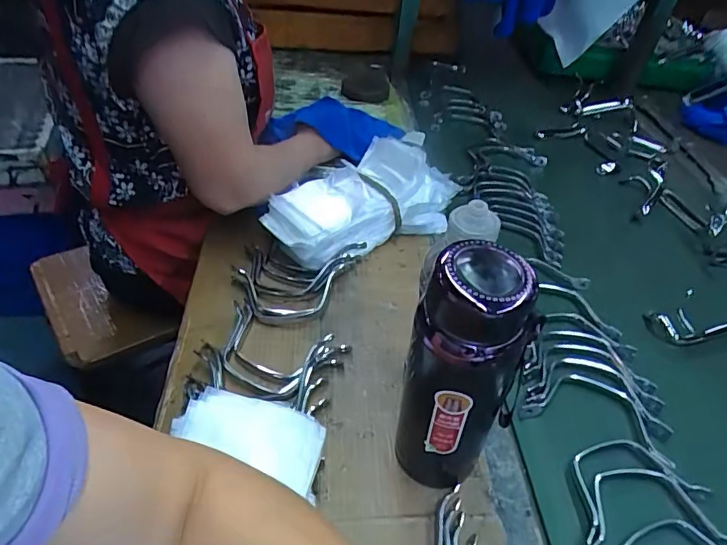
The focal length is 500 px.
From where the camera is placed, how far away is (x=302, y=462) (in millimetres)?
401

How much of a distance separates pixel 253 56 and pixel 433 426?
478 mm

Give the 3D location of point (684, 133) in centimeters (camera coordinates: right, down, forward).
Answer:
(65.5, -28.3, 101.3)

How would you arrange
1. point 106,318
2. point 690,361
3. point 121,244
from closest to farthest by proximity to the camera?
point 690,361, point 121,244, point 106,318

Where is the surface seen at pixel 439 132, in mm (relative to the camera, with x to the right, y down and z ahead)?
(145, -269, 953)

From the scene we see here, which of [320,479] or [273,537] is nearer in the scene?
[273,537]

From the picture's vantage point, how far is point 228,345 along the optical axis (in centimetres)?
54.2

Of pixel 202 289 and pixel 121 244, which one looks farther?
pixel 121 244

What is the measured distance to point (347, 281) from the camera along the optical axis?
2.101ft

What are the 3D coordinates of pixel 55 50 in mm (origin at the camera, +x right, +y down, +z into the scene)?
(-343, -248, 552)

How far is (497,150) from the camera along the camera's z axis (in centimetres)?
92.1

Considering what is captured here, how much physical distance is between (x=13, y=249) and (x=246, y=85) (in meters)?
0.954

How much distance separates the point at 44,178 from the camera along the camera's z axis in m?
1.191

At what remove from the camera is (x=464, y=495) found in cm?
44.1

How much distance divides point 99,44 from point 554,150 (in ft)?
2.503

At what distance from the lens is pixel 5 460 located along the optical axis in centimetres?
20.9

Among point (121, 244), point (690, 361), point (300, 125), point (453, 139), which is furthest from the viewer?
point (453, 139)

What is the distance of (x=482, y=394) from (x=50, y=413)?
265 millimetres

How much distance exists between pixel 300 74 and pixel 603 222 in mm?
740

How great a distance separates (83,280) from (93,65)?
47.0cm

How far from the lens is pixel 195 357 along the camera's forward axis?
53.5 cm

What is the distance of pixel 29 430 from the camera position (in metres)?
0.222

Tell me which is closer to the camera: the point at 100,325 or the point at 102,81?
the point at 102,81
